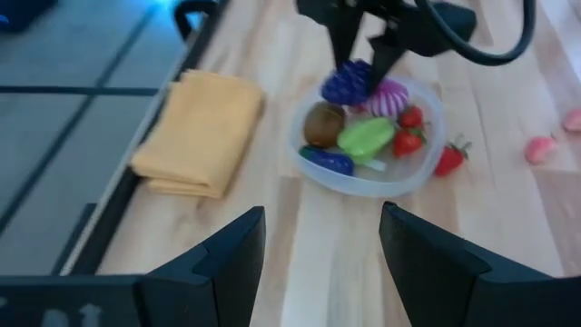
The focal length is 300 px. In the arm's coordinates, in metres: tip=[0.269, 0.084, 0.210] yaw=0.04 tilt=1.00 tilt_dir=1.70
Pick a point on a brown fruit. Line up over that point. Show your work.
Brown fruit: at (323, 127)
Spot straight below the gripper: (335, 320)
Offset right in the picture ≈ 0.005 m (measured parallel to the ground, though from here the point appears left of the landing spot)
Offset up in the picture ≈ 0.197 m
Picture right, in the arm's axes = (cos(yaw), sin(yaw)) = (cos(0.04), sin(0.04)) = (0.999, 0.040)
Picture up, in the arm's axes = (-sin(yaw), cos(yaw)) = (-0.040, 0.999)
Move = offset right * picture right + offset up * picture up = 0.005 * (0.999, 0.040) + 0.197 * (-0.040, 0.999) = (-0.003, 0.197) m
Goal = tip + move = (0.269, 0.084) + (-0.003, 0.197) = (0.266, 0.281) m
Length of the move = sqrt((-0.003)^2 + 0.197^2) = 0.197 m
Lined up before the move (within 0.02 m)? 0.197 >= 0.02, so no
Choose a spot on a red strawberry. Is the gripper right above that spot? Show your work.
Red strawberry: at (455, 154)
Spot straight below the gripper: (335, 320)
Offset right in the picture ≈ 0.148 m
Offset up in the picture ≈ 0.156 m
Picture right, in the arm's axes = (cos(yaw), sin(yaw)) = (cos(0.04), sin(0.04)) = (0.999, 0.040)
Picture up, in the arm's axes = (-sin(yaw), cos(yaw)) = (-0.040, 0.999)
Move = offset right * picture right + offset up * picture up = 0.148 * (0.999, 0.040) + 0.156 * (-0.040, 0.999) = (0.142, 0.162) m
Goal = tip + move = (0.269, 0.084) + (0.142, 0.162) = (0.411, 0.246) m
Length of the move = sqrt(0.142^2 + 0.162^2) = 0.215 m
Lined up (within 0.02 m)? 0.215 >= 0.02, so no
